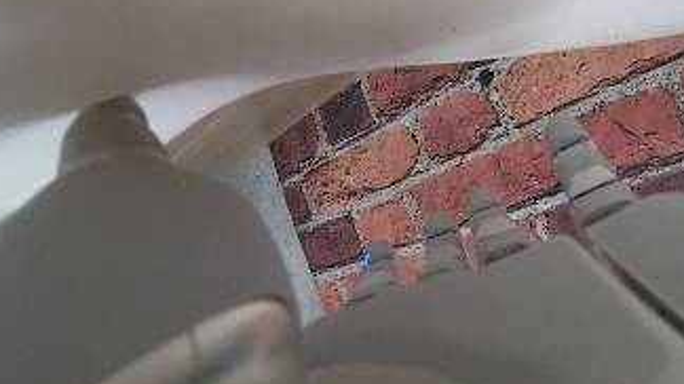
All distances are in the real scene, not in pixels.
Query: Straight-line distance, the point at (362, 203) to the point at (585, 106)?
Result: approximately 11.4 in
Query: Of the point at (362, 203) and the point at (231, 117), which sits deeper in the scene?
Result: the point at (362, 203)
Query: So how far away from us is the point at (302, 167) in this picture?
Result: approximately 26.4 in
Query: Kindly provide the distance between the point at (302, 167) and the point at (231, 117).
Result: approximately 7.4 in
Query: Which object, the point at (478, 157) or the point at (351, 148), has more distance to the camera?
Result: the point at (351, 148)
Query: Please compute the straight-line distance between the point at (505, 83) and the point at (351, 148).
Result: approximately 8.5 in
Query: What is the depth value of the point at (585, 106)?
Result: approximately 16.4 in
